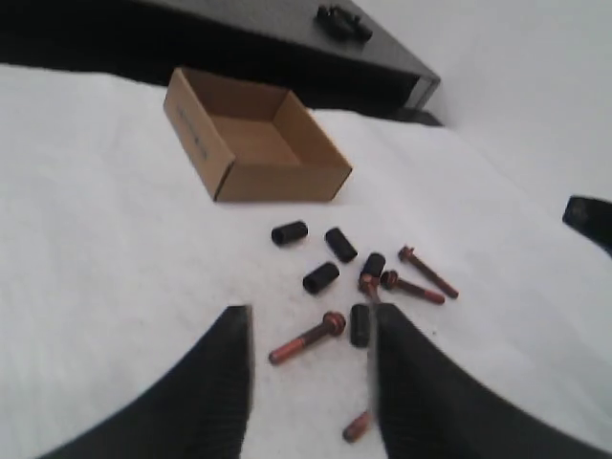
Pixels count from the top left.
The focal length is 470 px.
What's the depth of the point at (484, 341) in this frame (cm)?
45.8 cm.
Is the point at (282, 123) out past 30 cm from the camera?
Yep.
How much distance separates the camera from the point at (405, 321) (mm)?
106 mm.
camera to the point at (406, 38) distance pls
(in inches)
40.0 in.
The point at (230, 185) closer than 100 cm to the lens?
Yep.
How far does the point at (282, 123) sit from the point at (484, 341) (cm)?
33.2 cm.
